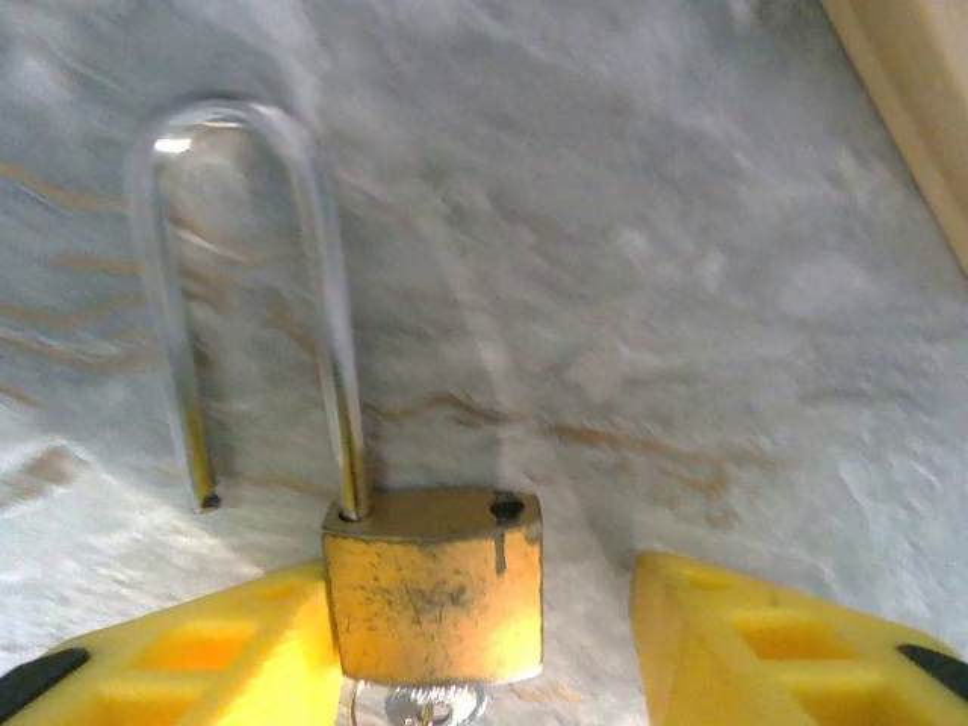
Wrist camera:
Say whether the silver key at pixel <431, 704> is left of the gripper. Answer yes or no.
yes

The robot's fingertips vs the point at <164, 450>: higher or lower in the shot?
lower

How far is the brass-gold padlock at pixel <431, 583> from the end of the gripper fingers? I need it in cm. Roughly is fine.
2

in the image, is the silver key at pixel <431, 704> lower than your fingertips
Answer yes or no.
yes

